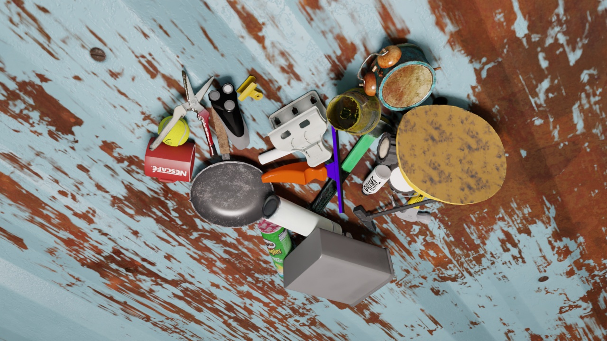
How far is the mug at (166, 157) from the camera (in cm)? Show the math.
Edge pixels: (144, 159), (194, 159)
True size across the line of sight ≈ 11.4 cm
Size in pixels = 194 - 144 = 50 px
Focal length ≈ 440 px
Depth = focal length * true size / size in pixels = 440 * 11.4 / 50 = 100.3 cm
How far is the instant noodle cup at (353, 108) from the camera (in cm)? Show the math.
Edge pixels: (326, 111), (381, 111)
True size across the line of sight ≈ 10.9 cm
Size in pixels = 381 - 326 = 55 px
Depth = focal length * true size / size in pixels = 440 * 10.9 / 55 = 87.2 cm
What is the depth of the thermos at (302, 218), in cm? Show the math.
Edge pixels: (265, 200), (342, 234)
True size across the line of sight ≈ 21.2 cm
Size in pixels = sqrt((342 - 265)^2 + (234 - 200)^2) = 84 px
Depth = focal length * true size / size in pixels = 440 * 21.2 / 84 = 111.0 cm
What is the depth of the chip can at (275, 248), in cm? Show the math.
Edge pixels: (259, 221), (282, 277)
True size across the line of sight ≈ 16.7 cm
Size in pixels = sqrt((282 - 259)^2 + (277 - 221)^2) = 61 px
Depth = focal length * true size / size in pixels = 440 * 16.7 / 61 = 120.5 cm
